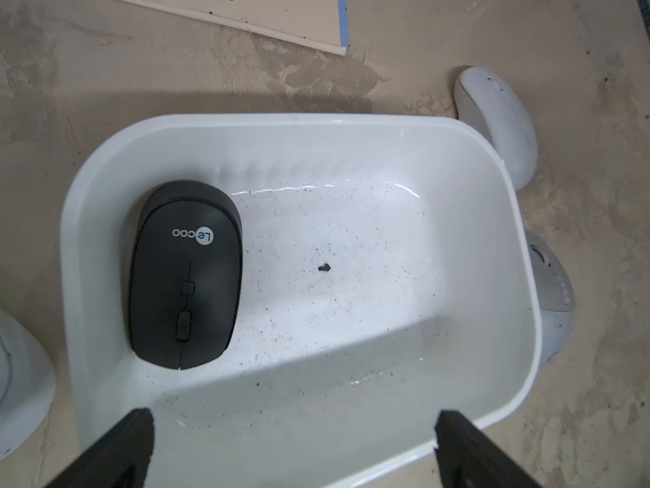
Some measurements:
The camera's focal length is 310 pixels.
Determine how far the end effector tips are from the shallow white plastic storage box at (390, 338). Answer in centimeters. About 14.4 centimeters.
Determine how far the end effector tips are from the black mouse at (185, 275). Answer in centimeters. About 9.1 centimeters.
